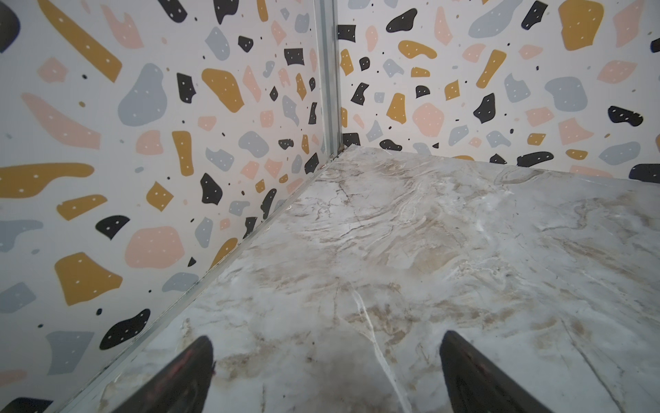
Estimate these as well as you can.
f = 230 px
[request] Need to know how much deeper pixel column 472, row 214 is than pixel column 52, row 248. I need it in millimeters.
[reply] approximately 113 millimetres
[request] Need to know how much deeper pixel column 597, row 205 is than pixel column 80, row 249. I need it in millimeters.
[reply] approximately 91 millimetres
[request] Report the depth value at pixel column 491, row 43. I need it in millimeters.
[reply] approximately 356 millimetres
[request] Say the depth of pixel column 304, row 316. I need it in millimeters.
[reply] approximately 224 millimetres
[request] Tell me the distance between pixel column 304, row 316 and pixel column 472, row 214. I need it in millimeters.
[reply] approximately 255 millimetres
